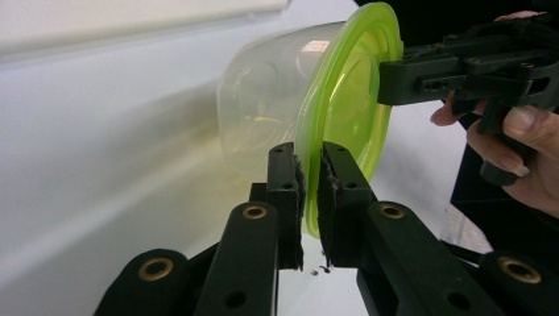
**depth of the surface at (123, 92)**
16.6 centimeters

**Distance between the green lid @ (350, 99) and the surface at (123, 105) please**
12.8 centimeters

**Let me know the depth of the green lid @ (350, 99).**
15.8 centimeters

**How far does the camera sit from the surface at (293, 223)?**
7.9 centimeters

**Out of the surface at (123, 105) and the surface at (15, 119), which is closer in?**
the surface at (15, 119)

**distance camera the surface at (193, 117)**
18.4 centimeters

**What's the z-distance of the surface at (24, 184) from the camera?**
12.2 centimeters

**Estimate how far from the lens the surface at (489, 82) is.**
14.7 centimeters

